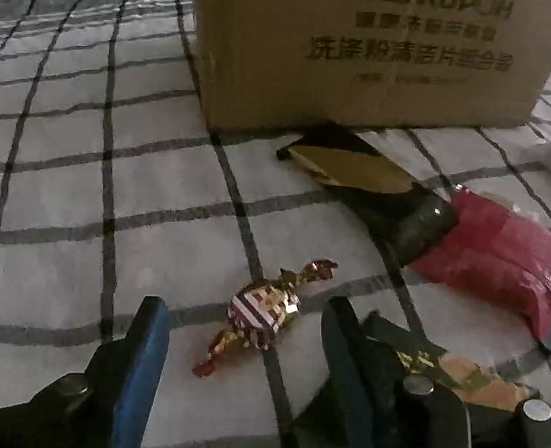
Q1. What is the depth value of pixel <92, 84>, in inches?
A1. Maybe 10.0 in.

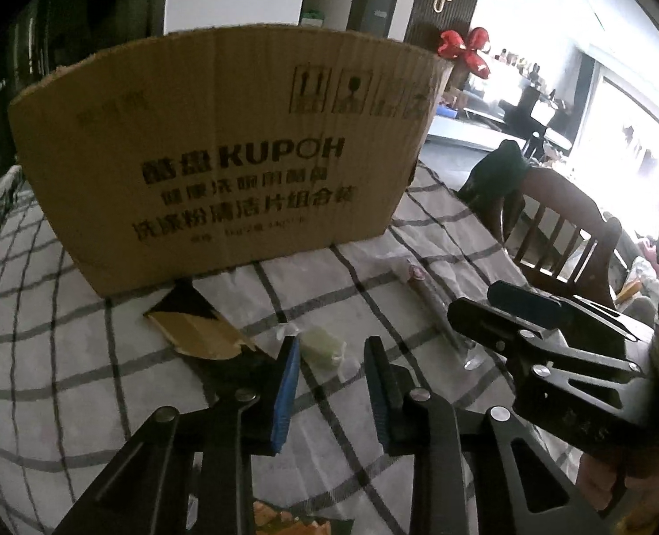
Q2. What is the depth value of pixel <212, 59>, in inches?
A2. Maybe 2.9 in.

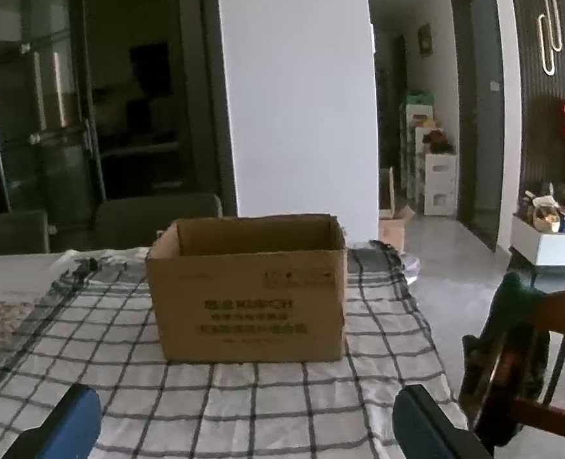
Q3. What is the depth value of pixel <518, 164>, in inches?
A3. Maybe 88.8 in.

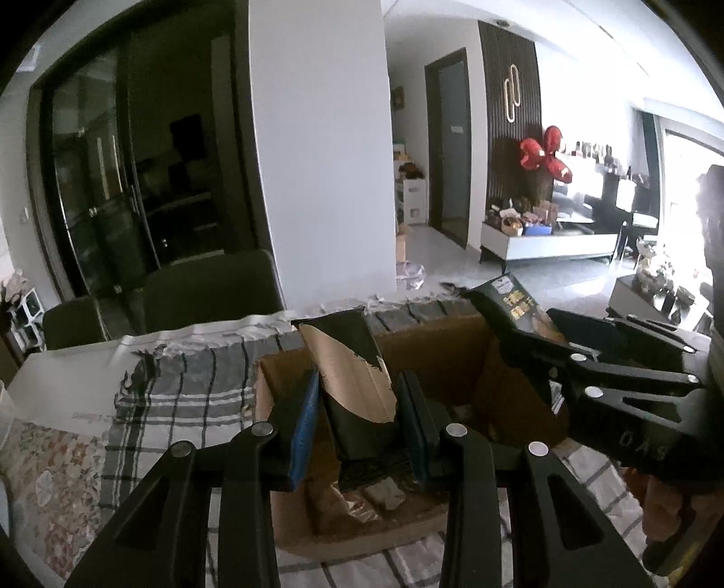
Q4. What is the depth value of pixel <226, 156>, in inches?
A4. Maybe 42.9 in.

